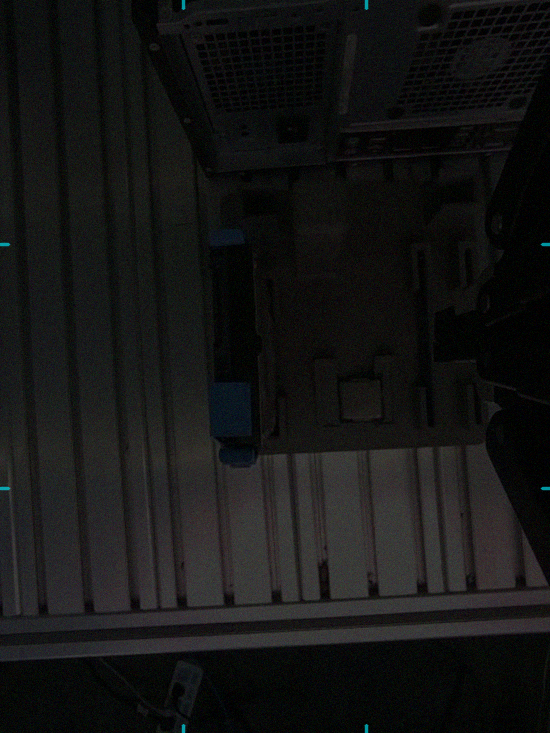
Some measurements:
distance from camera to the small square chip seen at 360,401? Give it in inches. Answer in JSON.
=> {"result_in": 14.1}
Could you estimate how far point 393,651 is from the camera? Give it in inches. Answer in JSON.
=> {"result_in": 46.7}
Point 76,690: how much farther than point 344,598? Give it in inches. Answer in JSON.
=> {"result_in": 33.3}
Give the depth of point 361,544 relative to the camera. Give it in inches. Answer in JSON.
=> {"result_in": 14.7}
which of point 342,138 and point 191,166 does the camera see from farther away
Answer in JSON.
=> {"result": "point 191,166"}
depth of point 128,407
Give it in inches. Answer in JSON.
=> {"result_in": 15.1}
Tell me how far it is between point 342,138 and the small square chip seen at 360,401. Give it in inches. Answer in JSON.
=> {"result_in": 7.8}
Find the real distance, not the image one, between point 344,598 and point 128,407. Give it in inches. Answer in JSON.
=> {"result_in": 9.5}
